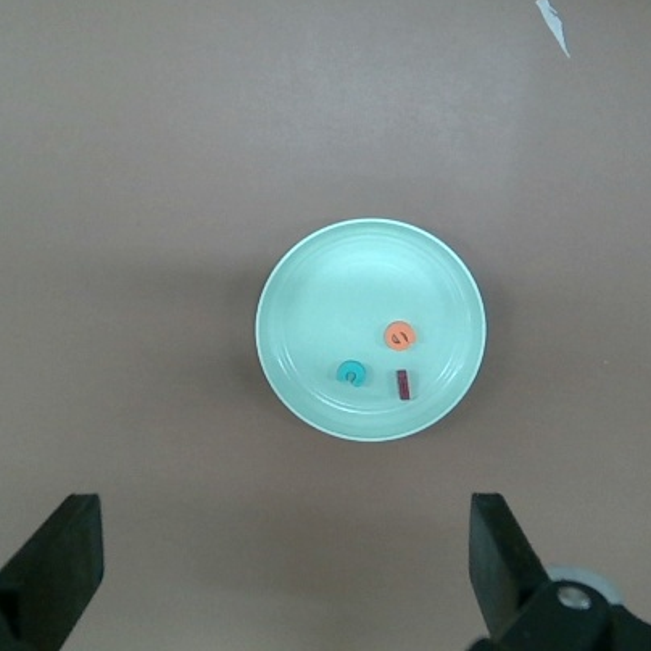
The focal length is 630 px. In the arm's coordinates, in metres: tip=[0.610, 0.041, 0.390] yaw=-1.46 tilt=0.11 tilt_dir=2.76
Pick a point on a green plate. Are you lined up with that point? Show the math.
Green plate: pixel (355, 289)
Where the gripper would land: (337, 262)
Error right in the picture ~ 0.014 m
Error up in the picture ~ -0.024 m
Picture right, in the arm's axes = (cos(yaw), sin(yaw)) = (cos(-1.46), sin(-1.46)) = (0.111, -0.994)
Picture up, in the arm's axes = (-sin(yaw), cos(yaw)) = (0.994, 0.111)
Move = error right * picture right + error up * picture up = 0.014 * (0.111, -0.994) + (-0.024) * (0.994, 0.111) = (-0.022, -0.017) m
New position = tip + move = (0.610, 0.041) + (-0.022, -0.017) = (0.588, 0.024) m
Length of the move = sqrt((-0.022)**2 + (-0.017)**2) = 0.028 m
Lined up (within 0.02 m)? 0.028 >= 0.02, so no
